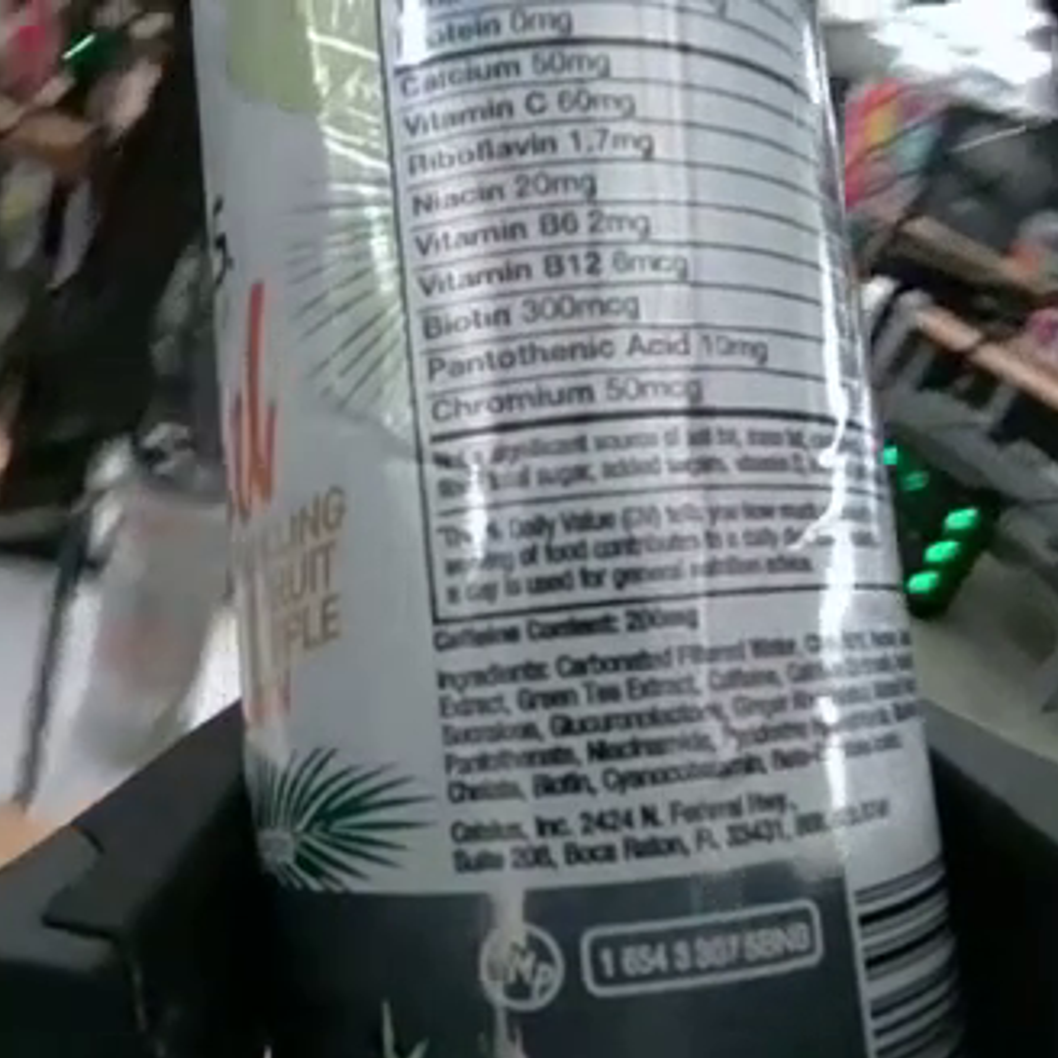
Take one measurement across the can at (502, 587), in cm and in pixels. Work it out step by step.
Actual size ≈ 4.9 cm
Opposite edges: (240, 612), (892, 551)
Apparent size = √((892 - 240)² + (612 - 551)²) = 655 px
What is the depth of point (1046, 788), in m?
0.081
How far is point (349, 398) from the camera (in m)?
0.072
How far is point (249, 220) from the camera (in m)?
0.079
